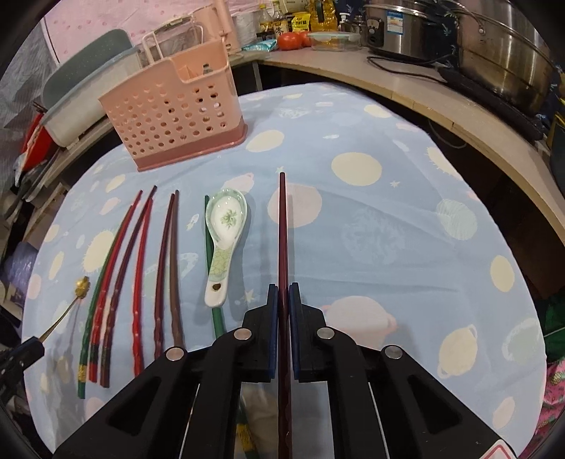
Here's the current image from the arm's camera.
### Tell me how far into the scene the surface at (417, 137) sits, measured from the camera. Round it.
About 24 cm.

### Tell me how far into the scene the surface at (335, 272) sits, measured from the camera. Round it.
About 15 cm.

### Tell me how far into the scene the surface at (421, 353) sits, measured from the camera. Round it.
About 11 cm.

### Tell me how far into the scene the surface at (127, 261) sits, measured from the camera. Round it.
About 18 cm.

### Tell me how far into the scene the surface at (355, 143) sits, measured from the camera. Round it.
About 24 cm.

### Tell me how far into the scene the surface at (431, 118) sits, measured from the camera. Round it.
About 24 cm.

